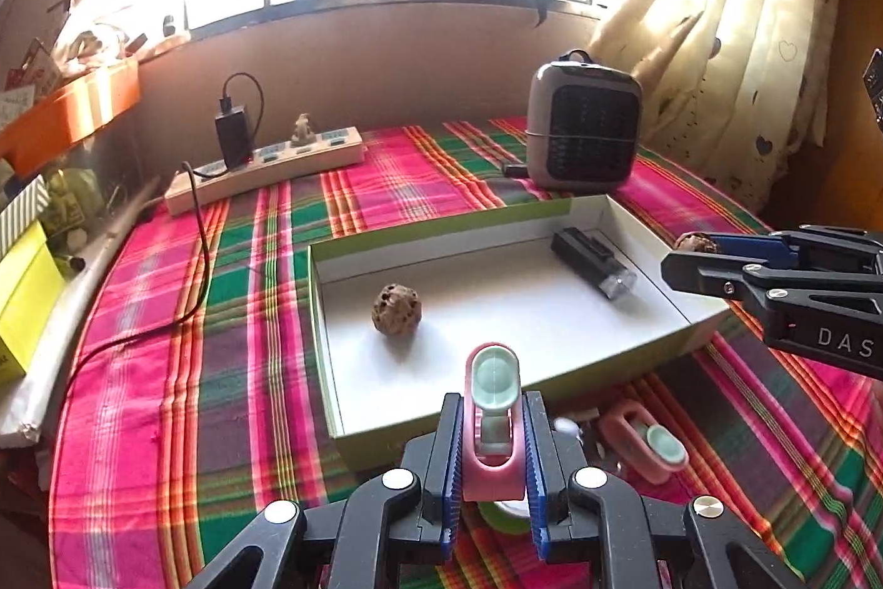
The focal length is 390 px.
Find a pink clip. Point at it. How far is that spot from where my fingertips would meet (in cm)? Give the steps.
Where the fingertips would meet: at (489, 406), depth ≈ 13.1 cm
Pink clip: at (492, 395), depth ≈ 10.9 cm
Forward = object depth - fingertip depth = 10.9 - 13.1 = -2.2 cm
Right of the fingertips ≈ 0.1 cm
Down from the fingertips ≈ -0.9 cm
Total distance = √(forward² + right² + down²) = √((-2.2)² + 0.1² + (-0.9)²) = 2.4 cm
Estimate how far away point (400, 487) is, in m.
0.073
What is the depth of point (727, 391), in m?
0.211
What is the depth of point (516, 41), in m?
0.534
